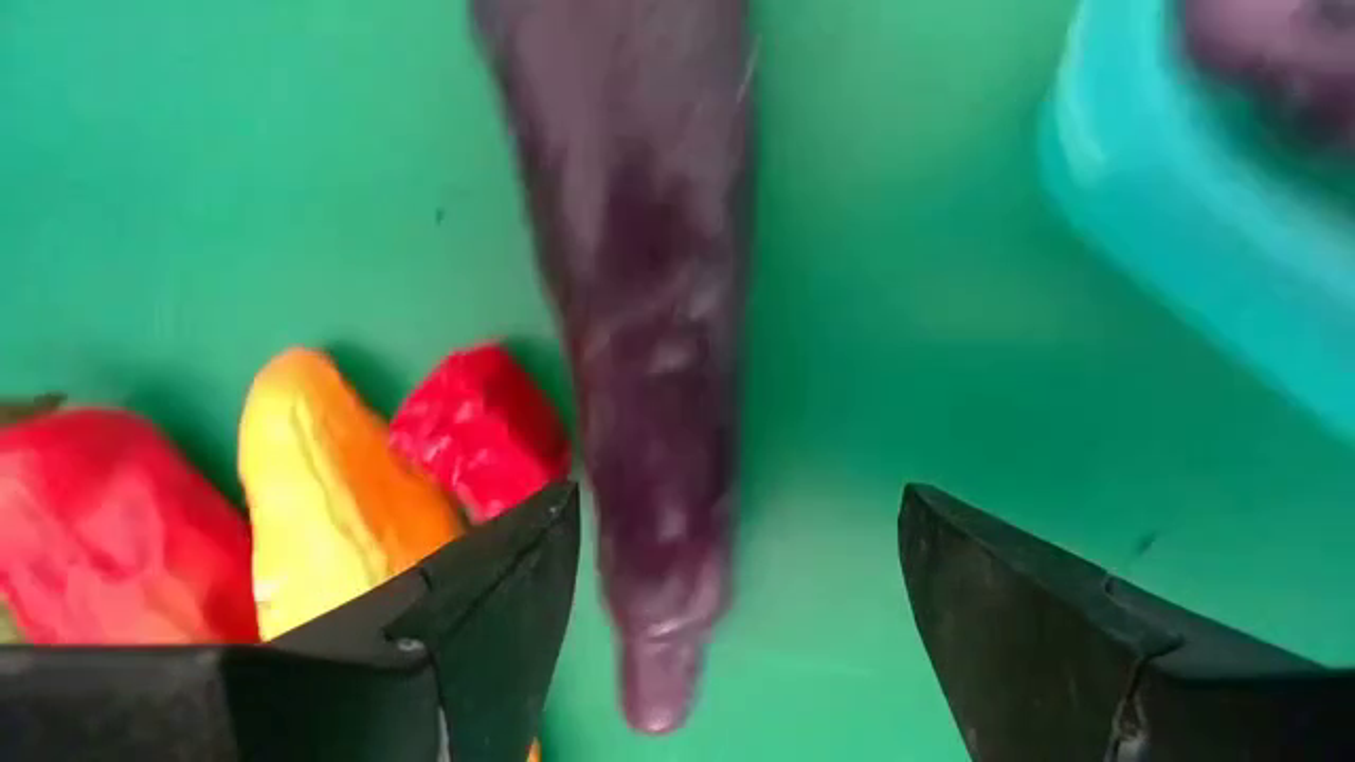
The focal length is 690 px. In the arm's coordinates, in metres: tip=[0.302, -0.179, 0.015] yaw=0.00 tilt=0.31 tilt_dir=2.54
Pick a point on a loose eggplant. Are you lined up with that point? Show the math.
Loose eggplant: at (634, 363)
Going straight down, the gripper lands at: (770, 460)
Gap right in the picture ≈ -0.017 m
Gap up in the picture ≈ 0.023 m
Picture right, in the arm's axes = (cos(yaw), sin(yaw)) = (cos(0.00), sin(0.00)) = (1.000, 0.000)
Picture up, in the arm's axes = (-sin(yaw), cos(yaw)) = (0.000, 1.000)
Move = gap right · picture right + gap up · picture up = -0.017 · (1.000, 0.000) + 0.023 · (0.000, 1.000) = (-0.017, 0.023) m
Target = tip + move = (0.302, -0.179) + (-0.017, 0.023) = (0.285, -0.156) m
Length of the move = √((-0.017)² + 0.023²) = 0.029 m
Lined up (within 0.02 m)? 0.029 ≥ 0.02, so no
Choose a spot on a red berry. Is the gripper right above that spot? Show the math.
Red berry: at (485, 424)
Going straight down, the gripper lands at: (770, 460)
Gap right in the picture ≈ -0.048 m
Gap up in the picture ≈ 0.010 m
Picture right, in the arm's axes = (cos(yaw), sin(yaw)) = (cos(0.00), sin(0.00)) = (1.000, 0.000)
Picture up, in the arm's axes = (-sin(yaw), cos(yaw)) = (0.000, 1.000)
Move = gap right · picture right + gap up · picture up = -0.048 · (1.000, 0.000) + 0.010 · (0.000, 1.000) = (-0.048, 0.010) m
Target = tip + move = (0.302, -0.179) + (-0.048, 0.010) = (0.254, -0.169) m
Length of the move = √((-0.048)² + 0.010²) = 0.049 m
Lined up (within 0.02 m)? 0.049 ≥ 0.02, so no
